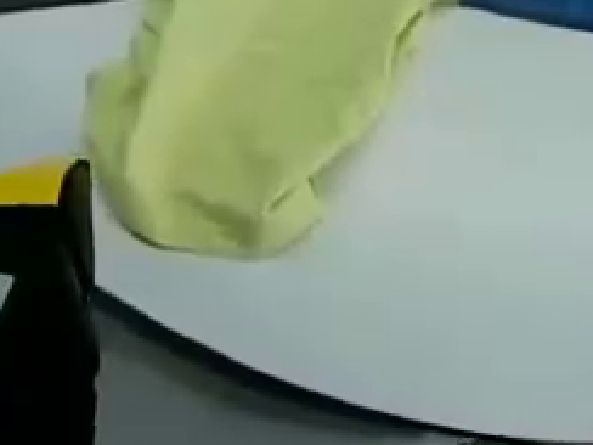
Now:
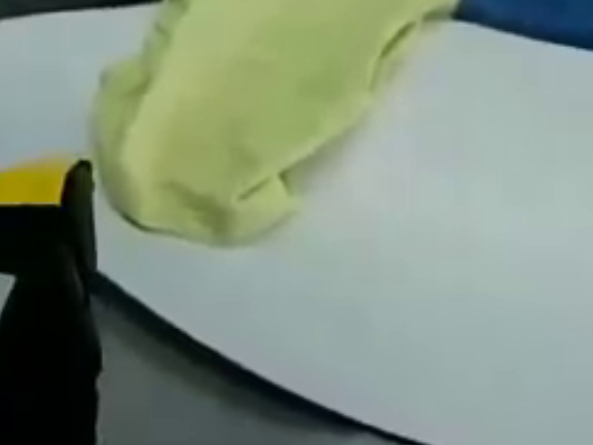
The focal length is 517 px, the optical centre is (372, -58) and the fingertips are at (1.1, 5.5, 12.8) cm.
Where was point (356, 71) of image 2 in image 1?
[371, 65]
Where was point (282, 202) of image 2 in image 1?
[310, 208]
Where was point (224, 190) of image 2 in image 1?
[248, 199]
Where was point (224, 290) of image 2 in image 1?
[257, 305]
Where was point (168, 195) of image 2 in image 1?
[182, 208]
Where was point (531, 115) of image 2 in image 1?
[546, 101]
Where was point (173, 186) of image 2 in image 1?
[186, 196]
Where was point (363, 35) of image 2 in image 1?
[372, 25]
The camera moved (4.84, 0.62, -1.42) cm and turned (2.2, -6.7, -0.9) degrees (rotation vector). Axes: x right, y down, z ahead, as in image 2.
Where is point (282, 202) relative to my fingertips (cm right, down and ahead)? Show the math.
Match in image 1: (310, 208)
Lens distortion: large, but it has little effect on this depth
Corrected for the turn = (310, 208) rotated by (-2.2, 6.7, 0.9) degrees = (366, 231)
Shift in x = 366 - 282 = 84 px
Pixels from centre = 366 - 372 = -6 px
Depth = (focal length · move right - pixels from centre · move ahead) / shift = (517 · 4.84 - (-6) · (-1.42)) / 84 = (2502.28 - 8.52) / 84 = 2493.76 / 84 = 29.7 cm
Right of the camera ≈ -5.7 cm
Down from the camera ≈ 16.7 cm
From the fingertips = (right, down, depth) - fingertips = (-5.7, 16.7, 29.7) - (1.1, 5.5, 12.8) = (-6.8, 11.2, 16.9) cm
If I closed now, would that point be between the fingertips? no
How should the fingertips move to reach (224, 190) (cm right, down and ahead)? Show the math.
Match in image 1: (248, 199)
Lens distortion: large, but it has little effect on this depth
Corrected for the turn = (248, 199) rotated by (-2.2, 6.7, 0.9) degrees = (305, 217)
Shift in x = 305 - 224 = 81 px
Pixels from centre = 305 - 372 = -67 px
Depth = (focal length · move right - pixels from centre · move ahead) / shift = (517 · 4.84 - (-67) · (-1.42)) / 81 = (2502.28 - 95.14) / 81 = 2407.14 / 81 = 29.7 cm
Right of the camera ≈ -9.5 cm
Down from the camera ≈ 16.1 cm
From the fingertips = (right, down, depth) - fingertips = (-9.5, 16.1, 29.7) - (1.1, 5.5, 12.8) = (-10.6, 10.6, 16.9) cm
If I closed now, would that point be between the fingertips? no
